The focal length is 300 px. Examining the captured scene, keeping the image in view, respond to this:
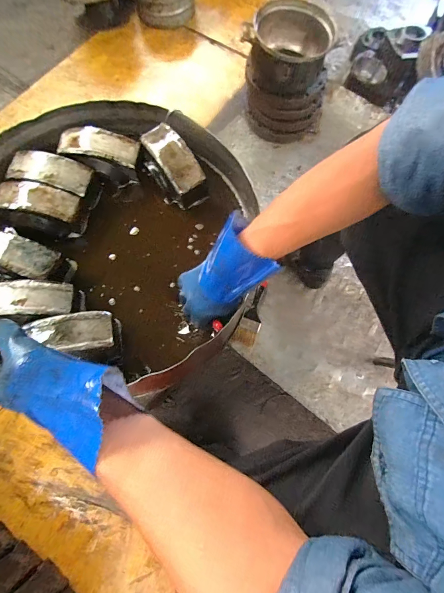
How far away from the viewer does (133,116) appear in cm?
63.7

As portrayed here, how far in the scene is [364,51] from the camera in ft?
4.04

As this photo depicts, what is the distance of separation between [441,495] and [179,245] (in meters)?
0.52

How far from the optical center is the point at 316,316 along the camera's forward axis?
0.89m

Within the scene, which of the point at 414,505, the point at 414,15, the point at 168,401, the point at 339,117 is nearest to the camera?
the point at 414,505

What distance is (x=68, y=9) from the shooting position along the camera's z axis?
1293mm

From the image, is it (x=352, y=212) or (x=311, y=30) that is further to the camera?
(x=311, y=30)

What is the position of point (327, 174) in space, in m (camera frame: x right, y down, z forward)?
(0.118, -0.136, 0.337)

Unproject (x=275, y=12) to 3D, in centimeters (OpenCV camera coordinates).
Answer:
(16.5, -88.2, 94.4)

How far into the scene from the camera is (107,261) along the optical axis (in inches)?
22.97

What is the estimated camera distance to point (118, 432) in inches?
9.99

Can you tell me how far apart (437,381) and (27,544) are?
97.8cm

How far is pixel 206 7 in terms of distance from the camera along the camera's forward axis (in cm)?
139.5

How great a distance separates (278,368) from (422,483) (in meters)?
0.61

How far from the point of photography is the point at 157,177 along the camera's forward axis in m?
0.59

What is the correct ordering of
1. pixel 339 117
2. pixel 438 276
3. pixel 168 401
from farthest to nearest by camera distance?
pixel 339 117
pixel 168 401
pixel 438 276

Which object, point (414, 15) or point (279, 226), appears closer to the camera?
point (279, 226)

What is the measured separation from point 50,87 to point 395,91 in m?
1.40

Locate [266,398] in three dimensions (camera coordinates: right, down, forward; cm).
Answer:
(12.0, 28.1, 81.0)

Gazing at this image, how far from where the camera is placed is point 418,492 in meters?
0.21

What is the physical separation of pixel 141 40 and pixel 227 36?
397 millimetres

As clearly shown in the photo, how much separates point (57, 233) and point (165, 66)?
108.4 centimetres
